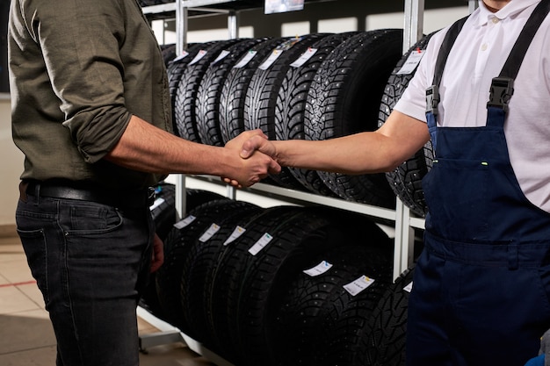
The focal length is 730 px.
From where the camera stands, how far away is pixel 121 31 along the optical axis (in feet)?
6.50

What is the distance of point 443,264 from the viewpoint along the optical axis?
1797 millimetres

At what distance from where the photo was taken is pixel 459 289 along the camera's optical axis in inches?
68.9

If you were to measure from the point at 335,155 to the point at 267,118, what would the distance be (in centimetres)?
102

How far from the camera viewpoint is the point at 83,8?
6.21 feet

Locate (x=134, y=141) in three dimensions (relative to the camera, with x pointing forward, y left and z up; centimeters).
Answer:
(197, 38, 11)

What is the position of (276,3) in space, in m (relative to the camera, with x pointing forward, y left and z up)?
(3.36, -0.01, 0.83)

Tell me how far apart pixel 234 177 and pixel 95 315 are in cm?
60

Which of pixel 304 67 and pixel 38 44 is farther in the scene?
pixel 304 67

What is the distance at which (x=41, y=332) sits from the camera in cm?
426

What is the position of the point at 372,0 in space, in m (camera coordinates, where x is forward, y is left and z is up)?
(3.78, -0.50, 0.95)

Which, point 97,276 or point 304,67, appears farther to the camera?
point 304,67

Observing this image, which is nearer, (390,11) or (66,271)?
(66,271)

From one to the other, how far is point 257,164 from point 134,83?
0.50 meters

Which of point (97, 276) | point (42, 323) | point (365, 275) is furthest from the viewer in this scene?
point (42, 323)

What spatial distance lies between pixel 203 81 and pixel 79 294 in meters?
1.91

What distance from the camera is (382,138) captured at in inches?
86.2

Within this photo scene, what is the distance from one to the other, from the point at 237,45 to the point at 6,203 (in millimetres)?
3975

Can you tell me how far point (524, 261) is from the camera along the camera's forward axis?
66.2 inches

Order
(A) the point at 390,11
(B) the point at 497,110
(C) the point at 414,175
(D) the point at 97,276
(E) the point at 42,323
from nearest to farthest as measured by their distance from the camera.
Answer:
(B) the point at 497,110 < (D) the point at 97,276 < (C) the point at 414,175 < (A) the point at 390,11 < (E) the point at 42,323

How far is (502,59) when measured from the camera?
1773 mm

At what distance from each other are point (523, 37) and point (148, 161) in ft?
3.33

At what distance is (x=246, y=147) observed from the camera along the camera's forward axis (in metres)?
2.33
